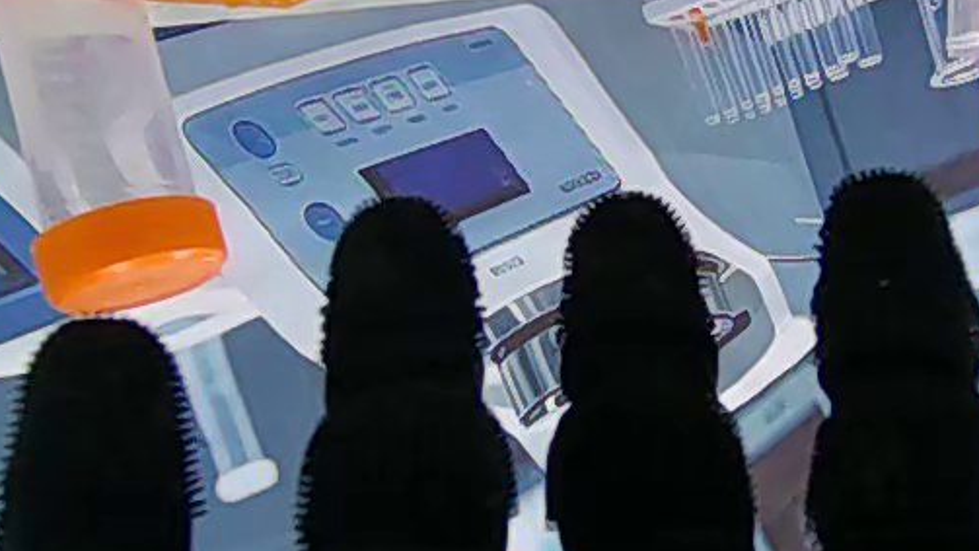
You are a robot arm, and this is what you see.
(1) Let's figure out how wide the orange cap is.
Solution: 2.0 centimeters
